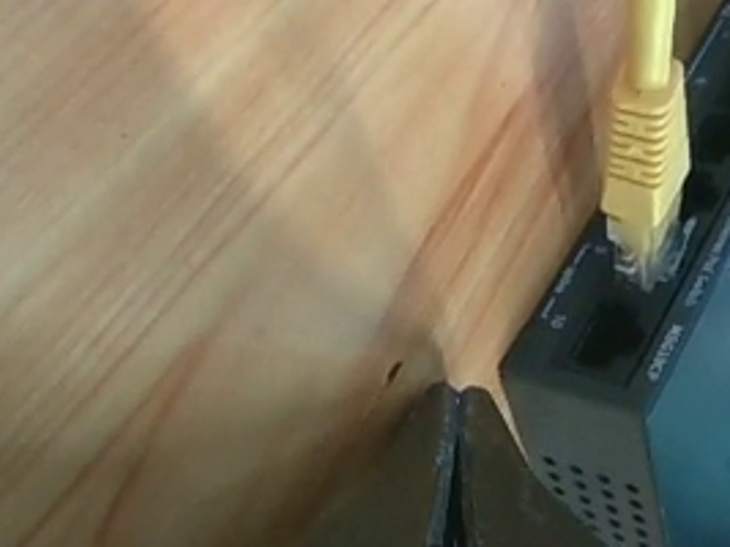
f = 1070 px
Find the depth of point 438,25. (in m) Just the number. 0.129
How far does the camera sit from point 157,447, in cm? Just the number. 10.7
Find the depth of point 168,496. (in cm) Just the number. 10.9
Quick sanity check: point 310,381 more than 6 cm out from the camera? yep
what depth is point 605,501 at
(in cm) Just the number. 17.6
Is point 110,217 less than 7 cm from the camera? nope
